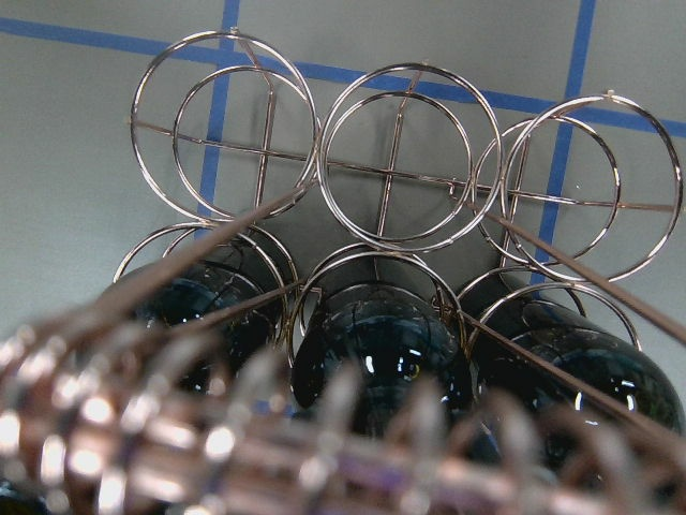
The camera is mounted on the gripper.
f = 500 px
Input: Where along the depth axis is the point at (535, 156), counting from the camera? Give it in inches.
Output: Close to 13.2 inches.
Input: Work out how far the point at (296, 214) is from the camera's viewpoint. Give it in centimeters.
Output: It's roughly 34.2 centimeters from the lens.
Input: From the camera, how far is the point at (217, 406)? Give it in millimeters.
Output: I'd estimate 122 millimeters.
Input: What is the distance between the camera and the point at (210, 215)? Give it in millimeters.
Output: 342 millimeters, roughly.
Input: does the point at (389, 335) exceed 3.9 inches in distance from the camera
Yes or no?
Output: Yes.
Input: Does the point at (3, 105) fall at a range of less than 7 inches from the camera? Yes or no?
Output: No.
